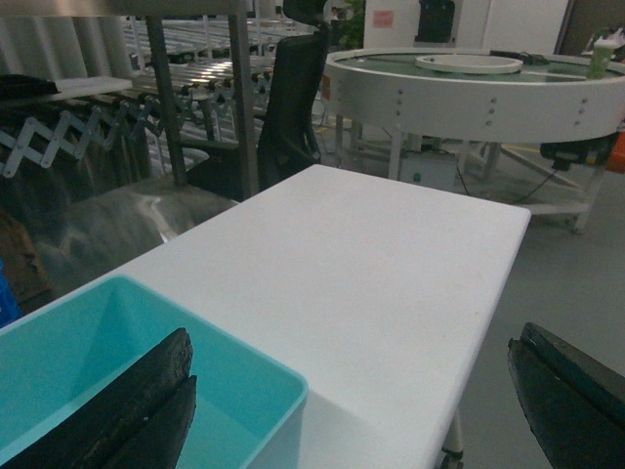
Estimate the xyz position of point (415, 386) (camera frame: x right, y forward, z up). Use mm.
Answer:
(93, 390, -141)

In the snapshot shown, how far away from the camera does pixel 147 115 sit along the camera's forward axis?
158.8 cm

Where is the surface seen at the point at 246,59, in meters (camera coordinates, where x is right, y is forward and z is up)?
(-0.208, 1.093, 0.516)

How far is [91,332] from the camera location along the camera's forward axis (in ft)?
1.200

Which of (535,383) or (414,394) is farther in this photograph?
(414,394)

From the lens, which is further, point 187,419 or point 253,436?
point 253,436

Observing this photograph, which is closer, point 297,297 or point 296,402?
point 296,402

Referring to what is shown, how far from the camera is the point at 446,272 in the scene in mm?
567

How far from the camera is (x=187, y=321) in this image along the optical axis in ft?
1.063

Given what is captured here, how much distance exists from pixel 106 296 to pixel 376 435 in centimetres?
27.7

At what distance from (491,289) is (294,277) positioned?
26.8 centimetres

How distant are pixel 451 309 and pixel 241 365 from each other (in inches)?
11.73

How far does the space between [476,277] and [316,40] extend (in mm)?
1109

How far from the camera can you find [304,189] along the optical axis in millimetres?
836

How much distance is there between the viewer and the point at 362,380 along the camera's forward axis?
0.395 m

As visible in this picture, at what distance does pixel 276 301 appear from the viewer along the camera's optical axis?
50.4 centimetres

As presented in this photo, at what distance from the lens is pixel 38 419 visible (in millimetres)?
344

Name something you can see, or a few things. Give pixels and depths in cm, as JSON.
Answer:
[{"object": "blue box", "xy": [216, 335], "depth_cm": 30.6}, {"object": "steel shelf uprights", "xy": [241, 98], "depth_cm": 112.9}]
